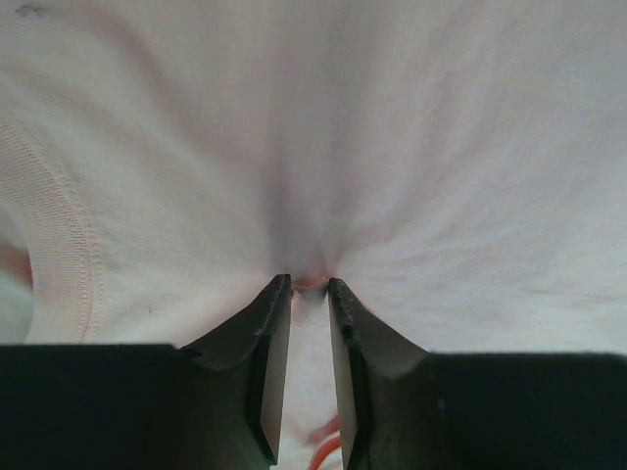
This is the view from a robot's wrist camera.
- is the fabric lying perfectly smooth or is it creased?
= creased
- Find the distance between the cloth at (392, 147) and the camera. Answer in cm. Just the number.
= 13.2
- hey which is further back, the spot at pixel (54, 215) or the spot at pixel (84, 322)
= spot at pixel (84, 322)
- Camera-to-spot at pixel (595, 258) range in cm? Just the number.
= 16.4
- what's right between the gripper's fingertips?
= a pinched bit of pale fabric
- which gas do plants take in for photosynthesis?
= carbon dioxide
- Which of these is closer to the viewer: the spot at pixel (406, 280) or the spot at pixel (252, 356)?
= spot at pixel (252, 356)
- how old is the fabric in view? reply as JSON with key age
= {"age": "can't tell from the photo"}
